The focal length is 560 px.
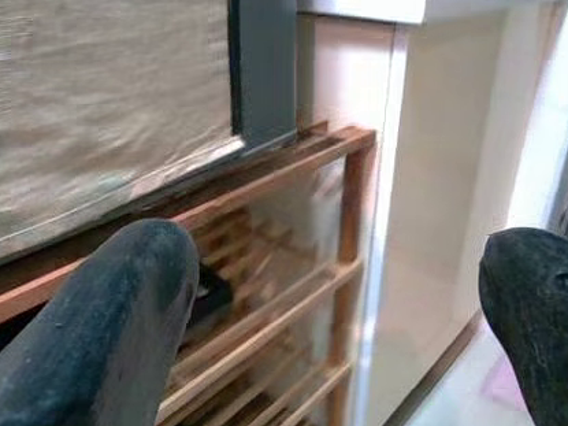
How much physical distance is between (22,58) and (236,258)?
47.2 cm

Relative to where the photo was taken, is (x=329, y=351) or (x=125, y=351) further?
(x=329, y=351)

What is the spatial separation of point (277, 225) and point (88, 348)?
716 mm

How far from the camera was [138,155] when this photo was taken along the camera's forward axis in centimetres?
40.7

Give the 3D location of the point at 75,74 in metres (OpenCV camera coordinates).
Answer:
(-0.131, -0.087, 0.351)

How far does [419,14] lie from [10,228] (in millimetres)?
426

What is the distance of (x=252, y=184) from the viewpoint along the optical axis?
0.50 meters

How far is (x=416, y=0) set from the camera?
0.55 m

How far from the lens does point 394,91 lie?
0.61 meters

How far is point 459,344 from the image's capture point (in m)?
1.18

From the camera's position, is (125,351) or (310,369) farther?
(310,369)

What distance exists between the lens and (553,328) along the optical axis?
75mm

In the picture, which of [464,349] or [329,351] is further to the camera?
[464,349]

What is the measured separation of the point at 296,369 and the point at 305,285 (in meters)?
0.19

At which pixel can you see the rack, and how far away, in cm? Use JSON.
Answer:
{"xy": [267, 241], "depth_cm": 77.4}

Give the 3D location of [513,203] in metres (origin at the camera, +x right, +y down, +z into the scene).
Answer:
(0.467, -0.019, 1.105)

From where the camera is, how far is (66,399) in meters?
0.06

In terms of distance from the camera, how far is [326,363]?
819 mm
